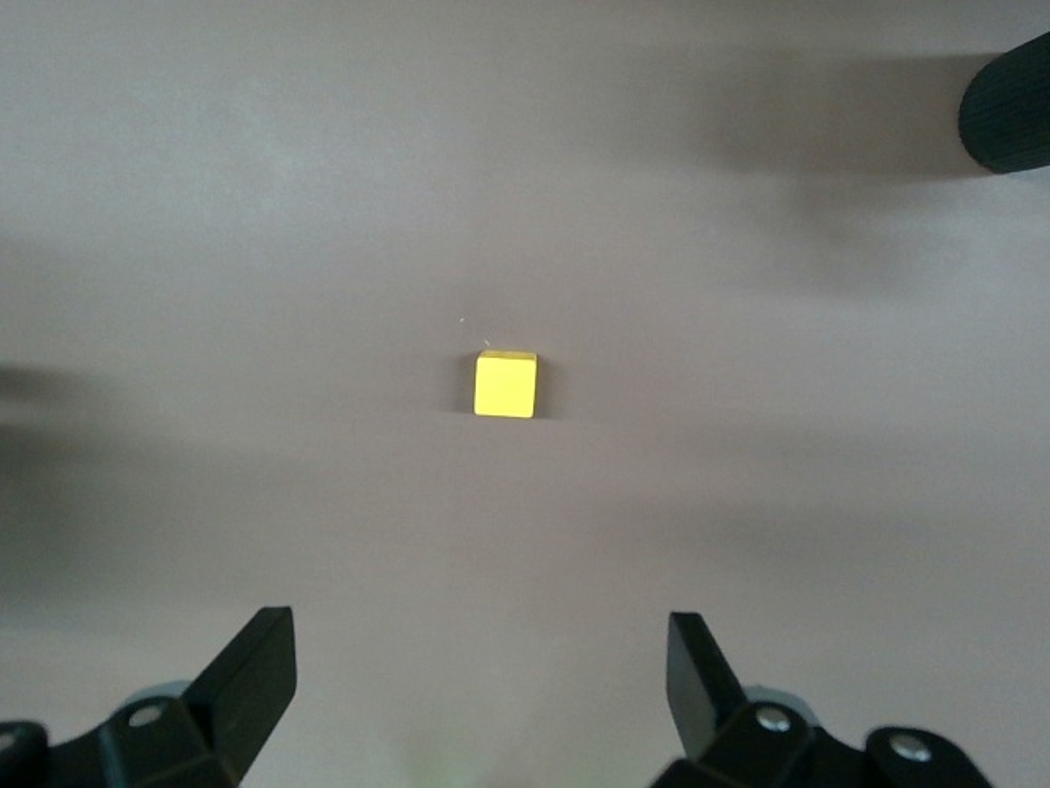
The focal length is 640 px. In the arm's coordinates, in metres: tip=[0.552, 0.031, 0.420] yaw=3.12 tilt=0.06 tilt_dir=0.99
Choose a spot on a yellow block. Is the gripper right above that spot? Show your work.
Yellow block: pixel (504, 384)
Spot straight below the gripper: (526, 392)
Gap right in the image ≈ -0.019 m
Gap up in the image ≈ 0.006 m
Image right, in the arm's axes = (cos(yaw), sin(yaw)) = (cos(3.12), sin(3.12)) = (-1.000, 0.022)
Image up, in the arm's axes = (-sin(yaw), cos(yaw)) = (-0.022, -1.000)
Move = gap right * image right + gap up * image up = -0.019 * (-1.000, 0.022) + 0.006 * (-0.022, -1.000) = (0.019, -0.006) m
New position = tip + move = (0.552, 0.031) + (0.019, -0.006) = (0.571, 0.025) m
Distance to move = sqrt(0.019^2 + (-0.006)^2) = 0.01992 m
Lined up (within 0.02 m)? 0.01992 < 0.02, so yes
